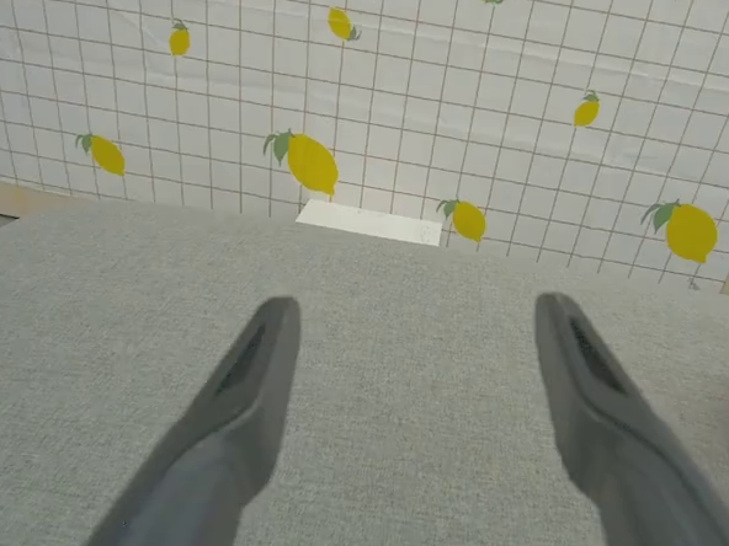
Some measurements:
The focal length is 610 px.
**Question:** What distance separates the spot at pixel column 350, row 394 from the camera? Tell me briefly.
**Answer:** Depth: 292 millimeters.

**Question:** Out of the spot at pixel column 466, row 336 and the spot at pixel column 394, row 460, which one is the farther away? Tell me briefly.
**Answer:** The spot at pixel column 466, row 336.

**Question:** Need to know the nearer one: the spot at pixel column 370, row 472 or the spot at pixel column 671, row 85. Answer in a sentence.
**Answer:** The spot at pixel column 370, row 472 is closer.

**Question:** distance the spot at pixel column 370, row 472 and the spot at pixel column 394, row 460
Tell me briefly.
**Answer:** ~13 millimeters

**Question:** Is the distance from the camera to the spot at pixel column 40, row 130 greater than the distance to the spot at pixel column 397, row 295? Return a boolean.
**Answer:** true

